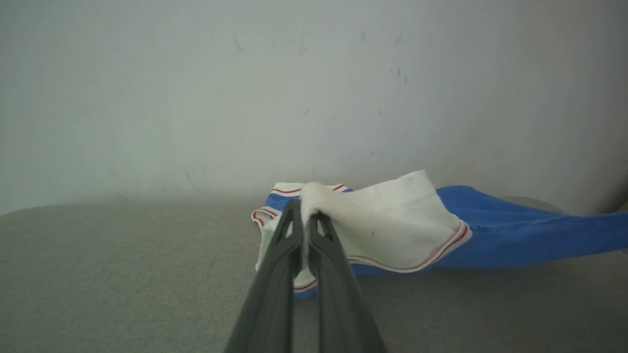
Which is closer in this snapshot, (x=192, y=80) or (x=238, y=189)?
(x=192, y=80)

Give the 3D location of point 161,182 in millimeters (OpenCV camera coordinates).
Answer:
(-303, 26, 480)

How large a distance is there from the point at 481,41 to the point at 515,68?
10.3 cm

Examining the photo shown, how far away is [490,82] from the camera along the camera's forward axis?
17.92 inches

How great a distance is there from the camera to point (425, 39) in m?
0.398

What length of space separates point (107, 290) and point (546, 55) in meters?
0.789

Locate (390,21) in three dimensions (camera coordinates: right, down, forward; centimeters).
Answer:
(12.3, -23.5, 37.7)

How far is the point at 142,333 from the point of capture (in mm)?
224

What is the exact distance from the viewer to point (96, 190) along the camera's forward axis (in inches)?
18.61

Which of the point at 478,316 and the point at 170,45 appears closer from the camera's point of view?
the point at 478,316

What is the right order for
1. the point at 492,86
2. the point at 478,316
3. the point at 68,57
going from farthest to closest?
the point at 492,86 → the point at 68,57 → the point at 478,316

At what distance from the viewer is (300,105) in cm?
43.1

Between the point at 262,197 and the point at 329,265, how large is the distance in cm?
47.7

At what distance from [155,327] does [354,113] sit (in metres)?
0.414

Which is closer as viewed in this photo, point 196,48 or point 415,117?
point 196,48

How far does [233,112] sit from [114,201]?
0.329m

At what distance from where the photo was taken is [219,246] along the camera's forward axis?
33.4cm

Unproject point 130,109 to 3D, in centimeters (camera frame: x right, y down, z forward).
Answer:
(-30.3, -10.1, 39.5)

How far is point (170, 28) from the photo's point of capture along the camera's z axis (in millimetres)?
343

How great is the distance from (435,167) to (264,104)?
402mm

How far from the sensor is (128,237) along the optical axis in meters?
0.340

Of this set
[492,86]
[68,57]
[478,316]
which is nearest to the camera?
[478,316]

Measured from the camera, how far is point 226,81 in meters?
0.392
